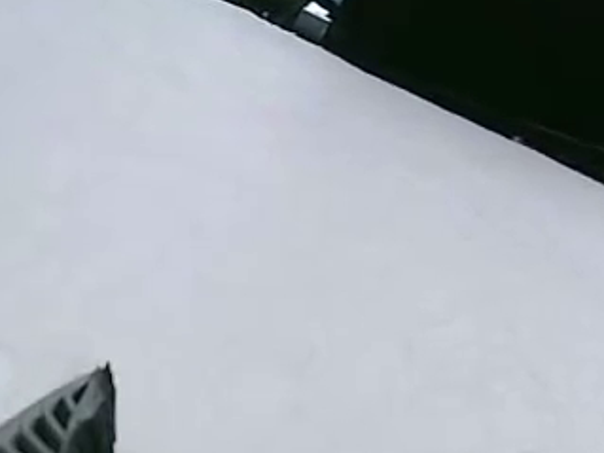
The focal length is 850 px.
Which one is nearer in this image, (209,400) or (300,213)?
(209,400)

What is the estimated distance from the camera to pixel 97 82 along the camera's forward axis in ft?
1.25

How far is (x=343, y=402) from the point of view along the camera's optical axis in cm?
30.9

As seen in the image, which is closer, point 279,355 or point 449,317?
point 279,355

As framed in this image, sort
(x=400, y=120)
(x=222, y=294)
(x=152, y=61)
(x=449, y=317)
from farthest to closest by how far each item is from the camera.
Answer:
(x=400, y=120) > (x=152, y=61) > (x=449, y=317) > (x=222, y=294)

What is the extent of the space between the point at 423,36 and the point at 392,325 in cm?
38.4

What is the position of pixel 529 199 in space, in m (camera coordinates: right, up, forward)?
(0.113, 0.014, 0.450)

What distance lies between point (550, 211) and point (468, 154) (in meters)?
0.05

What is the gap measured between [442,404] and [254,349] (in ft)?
0.24

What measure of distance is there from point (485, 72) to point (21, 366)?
49.3 centimetres

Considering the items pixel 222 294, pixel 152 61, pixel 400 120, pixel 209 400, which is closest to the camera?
pixel 209 400

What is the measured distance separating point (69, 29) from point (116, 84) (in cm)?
4.3

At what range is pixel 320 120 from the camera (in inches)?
16.90

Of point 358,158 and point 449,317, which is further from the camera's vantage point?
point 358,158

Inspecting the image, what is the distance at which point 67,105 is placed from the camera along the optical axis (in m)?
0.36

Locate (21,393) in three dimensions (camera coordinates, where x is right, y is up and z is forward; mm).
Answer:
(-87, -52, 258)

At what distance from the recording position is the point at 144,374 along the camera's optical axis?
0.28 meters

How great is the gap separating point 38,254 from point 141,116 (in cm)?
10.1

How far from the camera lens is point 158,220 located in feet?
1.10

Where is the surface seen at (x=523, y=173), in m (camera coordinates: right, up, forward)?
(0.114, 0.028, 0.468)

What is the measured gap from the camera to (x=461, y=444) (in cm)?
31.7

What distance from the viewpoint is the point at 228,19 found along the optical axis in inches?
18.34

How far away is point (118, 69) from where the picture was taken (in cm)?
39.5
